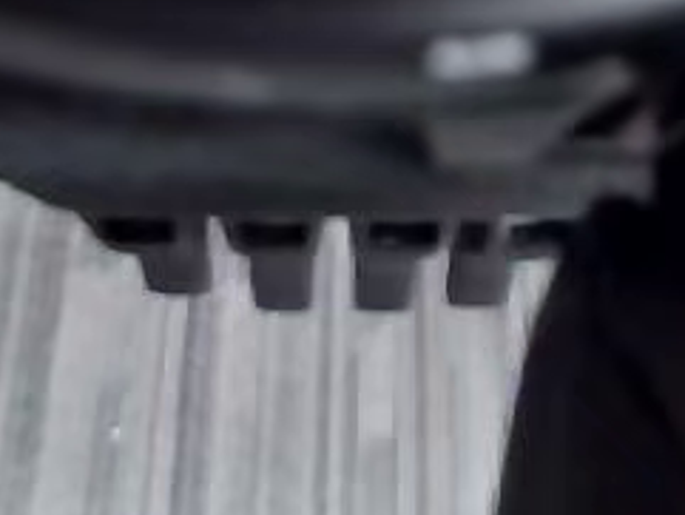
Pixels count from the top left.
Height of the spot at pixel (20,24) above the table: 53 cm
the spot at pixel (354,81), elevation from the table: 54 cm
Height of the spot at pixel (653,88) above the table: 54 cm
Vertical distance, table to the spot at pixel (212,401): 0 cm
